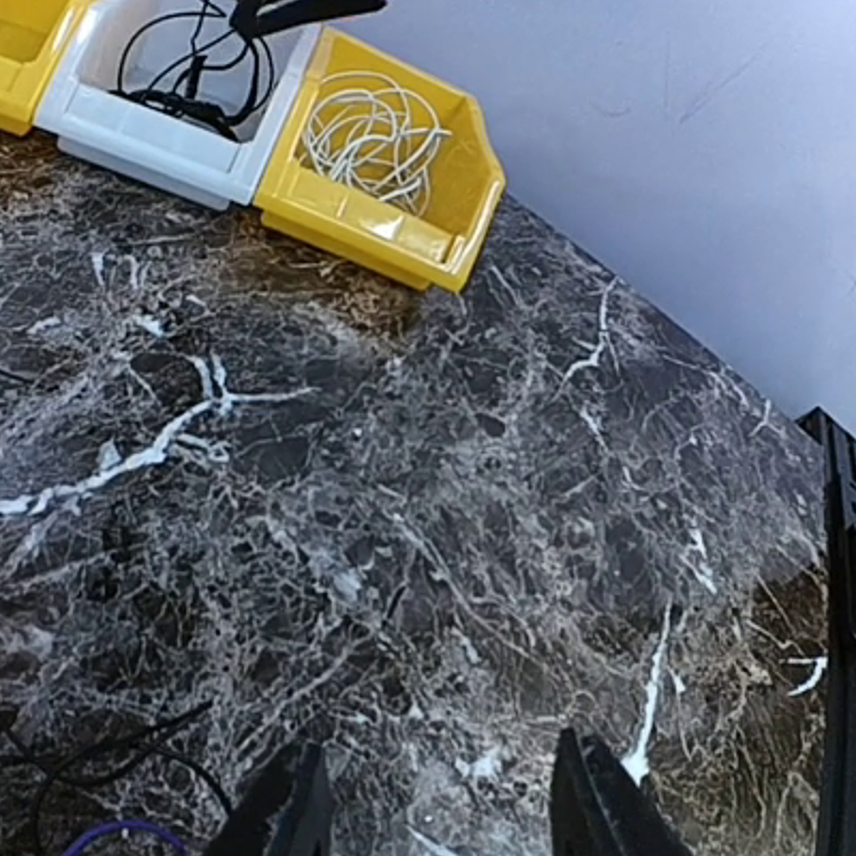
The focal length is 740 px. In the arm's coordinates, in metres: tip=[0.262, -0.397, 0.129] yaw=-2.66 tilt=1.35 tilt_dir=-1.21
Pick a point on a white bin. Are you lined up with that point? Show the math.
White bin: pixel (174, 155)
Where the gripper would land, going straight down: below the image
Offset right in the image ≈ -0.102 m
Offset up in the image ≈ 0.290 m
Image right, in the arm's axes = (cos(yaw), sin(yaw)) = (cos(-2.66), sin(-2.66)) = (-0.886, -0.463)
Image up, in the arm's axes = (-sin(yaw), cos(yaw)) = (0.463, -0.886)
Move = offset right * image right + offset up * image up = -0.102 * (-0.886, -0.463) + 0.290 * (0.463, -0.886) = (0.225, -0.210) m
Goal = tip + move = (0.262, -0.397) + (0.225, -0.210) = (0.487, -0.607) m
Distance to move = sqrt(0.225^2 + (-0.210)^2) = 0.308 m
Lined up (within 0.02 m)? 0.308 >= 0.02, so no
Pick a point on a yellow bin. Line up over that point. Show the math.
Yellow bin: pixel (426, 251)
Where the gripper would land, going straight down: below the image
Offset right in the image ≈ 0.036 m
Offset up in the image ≈ 0.302 m
Image right, in the arm's axes = (cos(yaw), sin(yaw)) = (cos(-2.66), sin(-2.66)) = (-0.886, -0.463)
Image up, in the arm's axes = (-sin(yaw), cos(yaw)) = (0.463, -0.886)
Move = offset right * image right + offset up * image up = 0.036 * (-0.886, -0.463) + 0.302 * (0.463, -0.886) = (0.108, -0.284) m
Goal = tip + move = (0.262, -0.397) + (0.108, -0.284) = (0.370, -0.681) m
Distance to move = sqrt(0.108^2 + (-0.284)^2) = 0.304 m
Lined up to begin with (within 0.02 m)? 0.304 >= 0.02, so no
